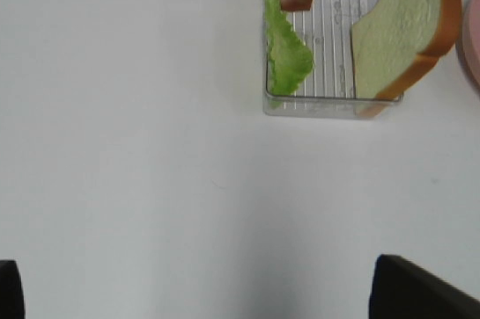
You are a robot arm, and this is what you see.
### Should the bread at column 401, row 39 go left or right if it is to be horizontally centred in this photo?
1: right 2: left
2

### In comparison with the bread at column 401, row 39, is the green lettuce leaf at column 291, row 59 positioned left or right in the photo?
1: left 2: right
1

